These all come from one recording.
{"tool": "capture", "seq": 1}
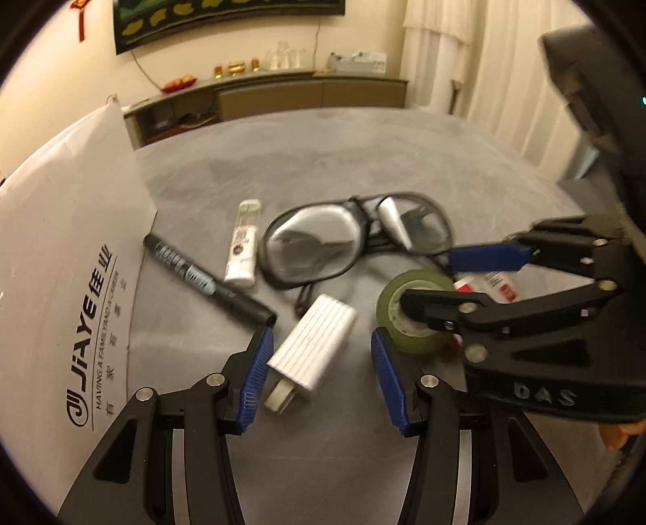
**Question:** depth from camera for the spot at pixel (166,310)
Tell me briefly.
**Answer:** It's 13.9 cm away.

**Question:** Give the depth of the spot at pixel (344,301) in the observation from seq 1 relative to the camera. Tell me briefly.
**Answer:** It's 14.8 cm away.

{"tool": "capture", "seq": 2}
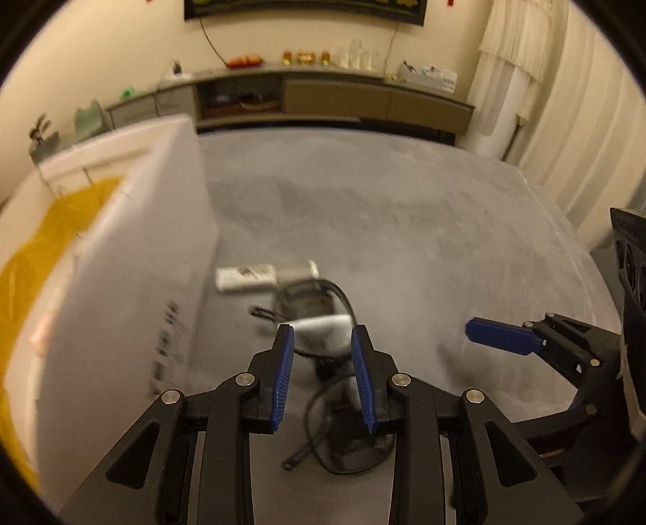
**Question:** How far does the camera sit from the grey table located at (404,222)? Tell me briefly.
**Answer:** Close to 25.0 cm.

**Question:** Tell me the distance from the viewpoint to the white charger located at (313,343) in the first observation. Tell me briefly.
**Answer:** Roughly 9.9 cm from the viewpoint.

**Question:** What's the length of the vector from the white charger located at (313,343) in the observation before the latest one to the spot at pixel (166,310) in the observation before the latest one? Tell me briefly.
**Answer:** Just about 10.6 cm.

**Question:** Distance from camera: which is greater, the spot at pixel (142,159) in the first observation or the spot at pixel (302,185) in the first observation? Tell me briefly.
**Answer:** Farther: the spot at pixel (142,159) in the first observation

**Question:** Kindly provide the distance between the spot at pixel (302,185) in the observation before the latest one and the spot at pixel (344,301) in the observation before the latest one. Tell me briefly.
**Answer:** That's roughly 12.9 cm.

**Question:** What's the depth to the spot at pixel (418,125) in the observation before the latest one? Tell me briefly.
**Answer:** About 38.0 cm.

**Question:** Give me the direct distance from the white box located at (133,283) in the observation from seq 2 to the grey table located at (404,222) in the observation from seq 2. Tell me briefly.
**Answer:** It comes to 24.2 cm.

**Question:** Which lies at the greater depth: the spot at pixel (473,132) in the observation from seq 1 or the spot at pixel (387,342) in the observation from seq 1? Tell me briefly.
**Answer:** The spot at pixel (473,132) in the observation from seq 1 is the farther one.

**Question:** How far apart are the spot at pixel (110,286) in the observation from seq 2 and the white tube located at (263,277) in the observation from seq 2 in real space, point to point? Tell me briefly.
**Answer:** It's about 12.7 cm.

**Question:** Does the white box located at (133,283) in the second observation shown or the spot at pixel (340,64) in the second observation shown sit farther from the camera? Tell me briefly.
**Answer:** The spot at pixel (340,64) in the second observation shown, I'd say.

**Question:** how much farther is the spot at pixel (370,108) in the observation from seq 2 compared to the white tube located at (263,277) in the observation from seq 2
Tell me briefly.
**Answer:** 95.1 cm more distance.

